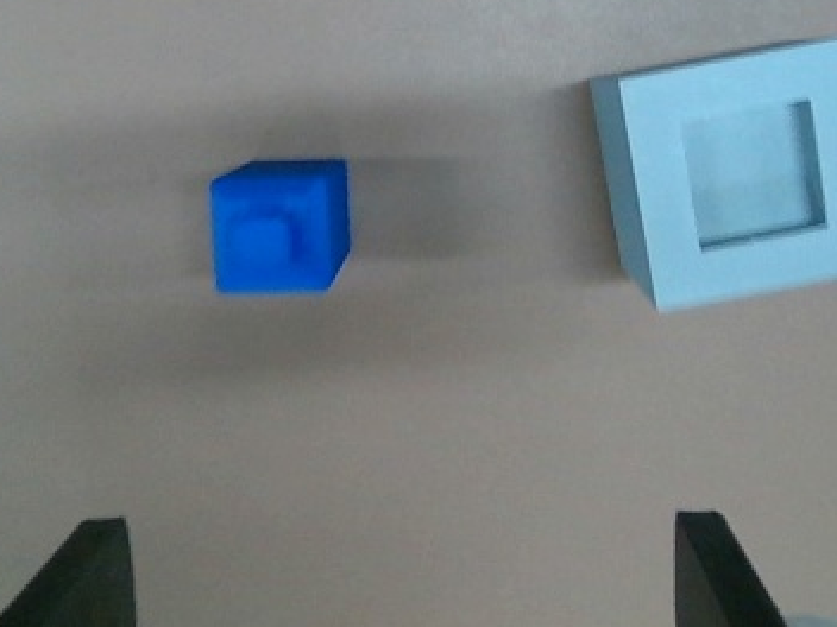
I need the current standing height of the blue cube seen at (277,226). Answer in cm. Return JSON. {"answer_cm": 8.1}
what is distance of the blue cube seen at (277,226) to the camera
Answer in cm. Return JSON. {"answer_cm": 33.7}
